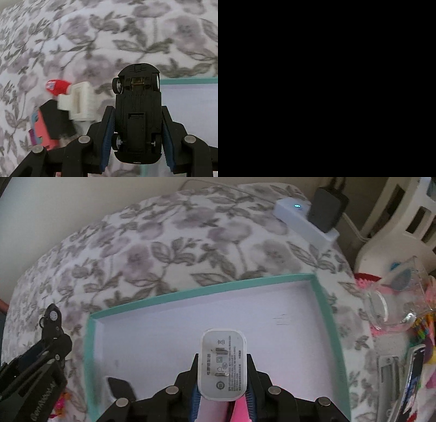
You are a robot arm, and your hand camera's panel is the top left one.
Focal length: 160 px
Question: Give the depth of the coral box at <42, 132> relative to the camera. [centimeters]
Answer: It's roughly 22.6 centimeters from the lens.

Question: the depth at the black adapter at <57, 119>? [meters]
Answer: Around 0.209 meters.

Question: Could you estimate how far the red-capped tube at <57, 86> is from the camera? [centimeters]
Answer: Approximately 24.4 centimeters.

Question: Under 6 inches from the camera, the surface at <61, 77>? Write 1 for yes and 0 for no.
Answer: 0

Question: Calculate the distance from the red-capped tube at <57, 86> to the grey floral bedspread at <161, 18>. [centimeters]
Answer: My estimate is 20.8 centimeters.

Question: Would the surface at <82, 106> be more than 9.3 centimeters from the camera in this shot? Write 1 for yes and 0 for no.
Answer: 1

